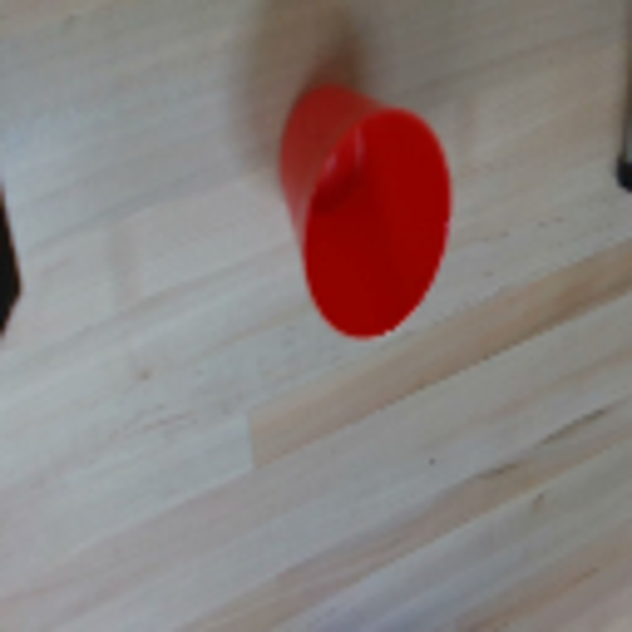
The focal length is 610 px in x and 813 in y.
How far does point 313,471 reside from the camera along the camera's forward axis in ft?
1.399

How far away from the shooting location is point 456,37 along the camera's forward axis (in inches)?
14.31

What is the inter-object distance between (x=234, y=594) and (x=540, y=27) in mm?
349

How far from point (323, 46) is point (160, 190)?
108mm

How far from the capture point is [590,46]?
1.295 feet

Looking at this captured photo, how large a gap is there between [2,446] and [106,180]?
13.1 centimetres

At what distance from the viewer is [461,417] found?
459mm

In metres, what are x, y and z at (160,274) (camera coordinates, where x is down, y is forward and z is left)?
(-0.017, 0.349, 0.089)

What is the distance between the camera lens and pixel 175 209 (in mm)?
340

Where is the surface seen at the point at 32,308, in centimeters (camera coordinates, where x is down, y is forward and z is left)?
(-0.2, 33.2, 15.3)

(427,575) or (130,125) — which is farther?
(427,575)

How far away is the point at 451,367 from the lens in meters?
0.440

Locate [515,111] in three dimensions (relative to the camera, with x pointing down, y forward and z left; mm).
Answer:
(-97, 392, -127)

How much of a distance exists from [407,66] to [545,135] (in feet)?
0.359

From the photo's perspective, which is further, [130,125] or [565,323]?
[565,323]

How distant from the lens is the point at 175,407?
0.377m

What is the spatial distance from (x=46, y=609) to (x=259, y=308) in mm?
198

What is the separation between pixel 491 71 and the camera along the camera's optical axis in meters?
0.378

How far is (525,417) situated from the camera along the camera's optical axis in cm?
47.9

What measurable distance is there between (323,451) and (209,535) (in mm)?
88

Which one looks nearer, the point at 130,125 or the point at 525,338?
the point at 130,125
